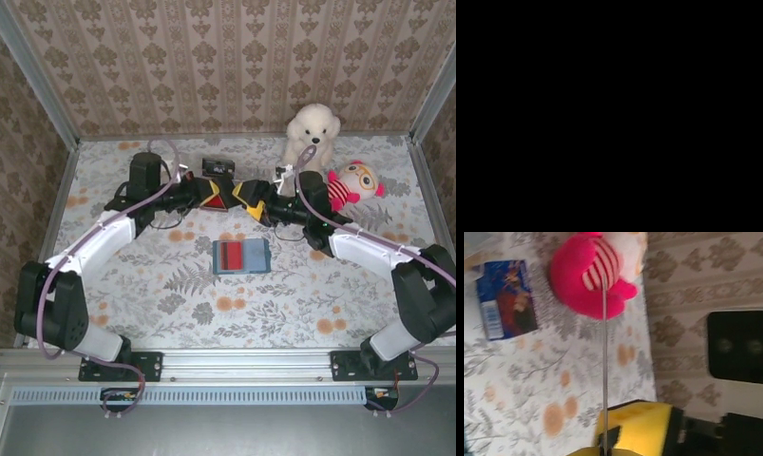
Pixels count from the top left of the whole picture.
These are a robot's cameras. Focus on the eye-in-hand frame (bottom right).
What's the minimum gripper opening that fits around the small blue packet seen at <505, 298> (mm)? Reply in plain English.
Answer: The breadth of the small blue packet seen at <505, 298> is about 53 millimetres.
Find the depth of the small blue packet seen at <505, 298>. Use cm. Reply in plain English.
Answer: Relative to the camera, the small blue packet seen at <505, 298> sits at a depth of 33.7 centimetres.
